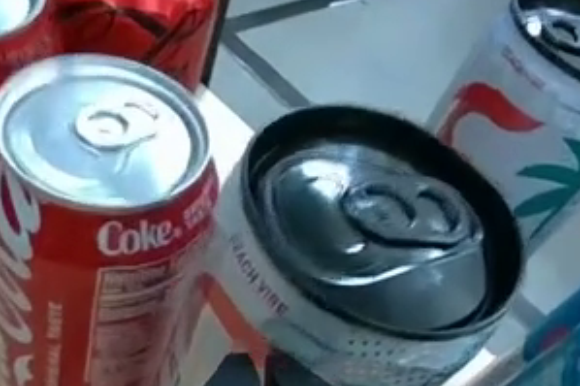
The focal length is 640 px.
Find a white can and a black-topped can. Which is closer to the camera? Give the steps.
White can: at (569, 90), depth ≈ 16.3 cm
Black-topped can: at (365, 264), depth ≈ 11.3 cm
Compare the depths: 11.3 < 16.3
Answer: black-topped can
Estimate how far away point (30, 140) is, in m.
0.15
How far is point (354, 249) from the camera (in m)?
0.11
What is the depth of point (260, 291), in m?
0.12
